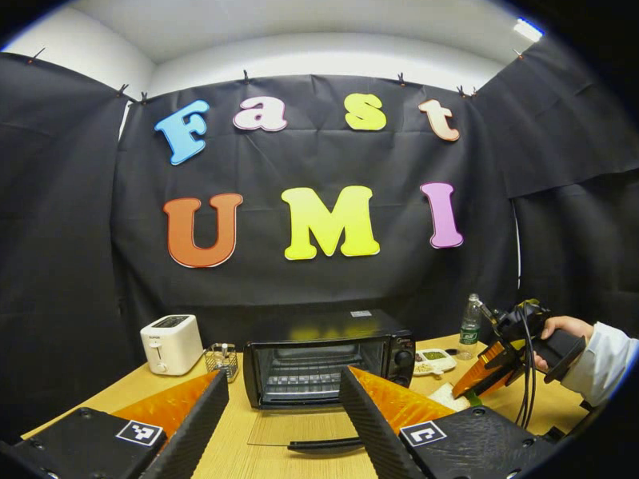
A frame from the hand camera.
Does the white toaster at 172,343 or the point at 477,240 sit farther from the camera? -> the point at 477,240
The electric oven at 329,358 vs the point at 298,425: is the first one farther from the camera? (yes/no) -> yes
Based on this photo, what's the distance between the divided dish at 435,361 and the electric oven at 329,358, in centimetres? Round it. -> about 30 centimetres
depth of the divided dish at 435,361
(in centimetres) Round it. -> about 57 centimetres
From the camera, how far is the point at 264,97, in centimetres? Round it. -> about 95 centimetres
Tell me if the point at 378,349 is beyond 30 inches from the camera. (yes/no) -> no
